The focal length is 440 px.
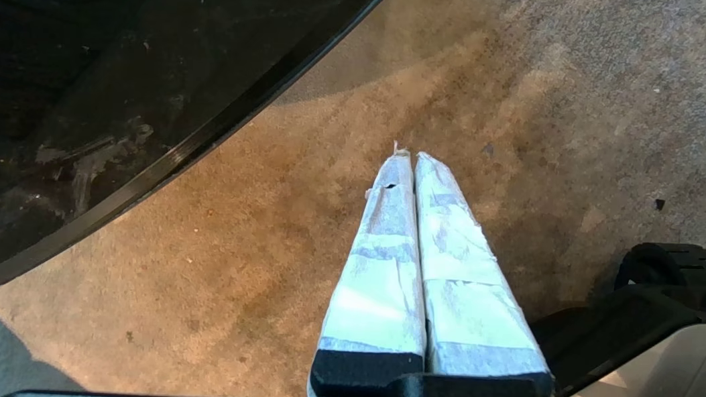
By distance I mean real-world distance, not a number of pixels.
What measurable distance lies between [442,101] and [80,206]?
473 millimetres

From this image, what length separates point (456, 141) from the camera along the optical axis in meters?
0.55

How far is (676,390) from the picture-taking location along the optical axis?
1.057 ft

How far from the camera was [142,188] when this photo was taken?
123mm

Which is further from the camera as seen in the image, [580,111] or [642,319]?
[580,111]

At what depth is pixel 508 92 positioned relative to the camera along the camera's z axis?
53.0 cm

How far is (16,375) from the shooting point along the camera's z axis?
2.135 ft

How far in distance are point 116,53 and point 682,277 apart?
528 millimetres

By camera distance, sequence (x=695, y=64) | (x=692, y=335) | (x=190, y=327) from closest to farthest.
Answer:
1. (x=692, y=335)
2. (x=695, y=64)
3. (x=190, y=327)

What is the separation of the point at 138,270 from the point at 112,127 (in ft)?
1.82

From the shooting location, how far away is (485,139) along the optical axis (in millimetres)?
543

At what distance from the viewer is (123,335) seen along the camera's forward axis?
24.68 inches

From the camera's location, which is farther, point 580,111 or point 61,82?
point 580,111

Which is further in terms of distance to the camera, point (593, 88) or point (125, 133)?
point (593, 88)

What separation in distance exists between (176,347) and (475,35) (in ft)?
1.90

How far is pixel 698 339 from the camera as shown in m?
0.31

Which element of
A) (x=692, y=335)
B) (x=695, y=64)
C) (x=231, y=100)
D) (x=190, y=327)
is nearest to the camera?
(x=231, y=100)

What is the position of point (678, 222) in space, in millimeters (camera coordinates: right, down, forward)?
(422, 32, 542)

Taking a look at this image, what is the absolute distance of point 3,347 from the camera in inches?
25.36

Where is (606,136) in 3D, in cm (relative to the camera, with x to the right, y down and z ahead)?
(32.0, -7.8, 53.1)

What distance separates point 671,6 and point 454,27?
261 mm

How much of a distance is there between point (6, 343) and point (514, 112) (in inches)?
30.55

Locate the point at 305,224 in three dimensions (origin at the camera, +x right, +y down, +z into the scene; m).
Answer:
(-0.063, 0.034, 0.579)
